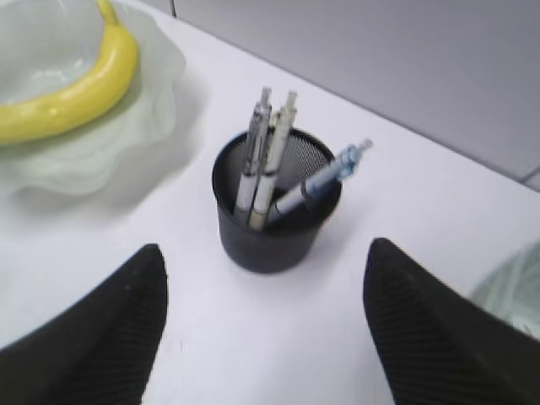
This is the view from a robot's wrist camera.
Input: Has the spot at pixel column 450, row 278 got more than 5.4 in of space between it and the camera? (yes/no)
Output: Yes.
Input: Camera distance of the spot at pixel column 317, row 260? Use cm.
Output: Around 32.5 cm.
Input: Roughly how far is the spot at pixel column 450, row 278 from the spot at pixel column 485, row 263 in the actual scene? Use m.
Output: Looks like 0.033 m.
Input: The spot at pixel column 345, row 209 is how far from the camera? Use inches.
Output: 13.6 in.
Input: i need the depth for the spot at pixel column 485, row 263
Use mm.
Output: It's about 334 mm away.
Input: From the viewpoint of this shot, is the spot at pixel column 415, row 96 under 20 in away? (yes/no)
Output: Yes.
